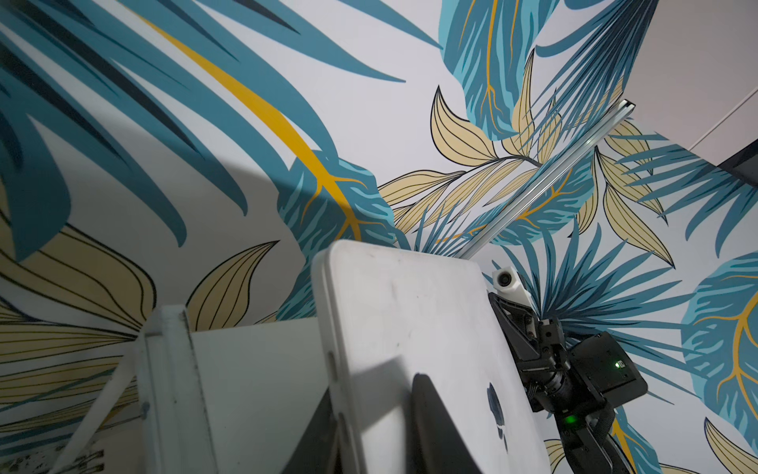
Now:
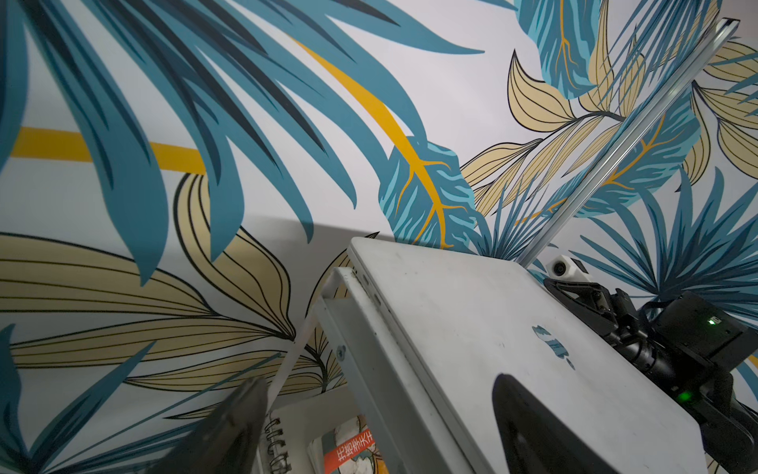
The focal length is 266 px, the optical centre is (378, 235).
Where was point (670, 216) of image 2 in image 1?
[560, 257]
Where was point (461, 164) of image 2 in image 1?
[378, 184]
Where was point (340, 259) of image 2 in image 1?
[226, 266]
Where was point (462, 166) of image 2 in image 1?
[379, 186]
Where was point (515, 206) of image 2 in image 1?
[437, 227]
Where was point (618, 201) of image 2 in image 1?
[525, 235]
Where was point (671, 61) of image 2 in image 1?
[582, 125]
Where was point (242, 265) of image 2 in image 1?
[74, 266]
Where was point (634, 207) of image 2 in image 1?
[536, 243]
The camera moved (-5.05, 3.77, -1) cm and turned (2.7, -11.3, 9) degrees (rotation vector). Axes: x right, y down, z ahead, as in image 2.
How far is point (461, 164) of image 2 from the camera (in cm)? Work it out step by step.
In image 1: (378, 184)
Lens distortion: small
With the camera's turn undone = (378, 184) rotated by (-2.7, 11.3, -9) degrees = (424, 193)
Parallax in x = 424 - 461 = -37 px
Pixels from centre = 424 - 378 = 46 px
Depth = (focal length × move right - pixels from centre × move ahead) / parallax = (266 × (-5.05) - 46 × (-1)) / (-37) = (-1343.3 - (-46)) / (-37) = -1297.3 / (-37) = 35.1 cm
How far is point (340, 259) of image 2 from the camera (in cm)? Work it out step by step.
In image 1: (226, 266)
Lens distortion: small
With the camera's turn undone = (226, 266) rotated by (-2.7, 11.3, -9) degrees = (295, 293)
Parallax in x = 295 - 340 = -45 px
Pixels from centre = 295 - 378 = -83 px
Depth = (focal length × move right - pixels from centre × move ahead) / parallax = (266 × (-5.05) - (-83) × (-1)) / (-45) = (-1343.3 - 83) / (-45) = -1426.3 / (-45) = 31.7 cm
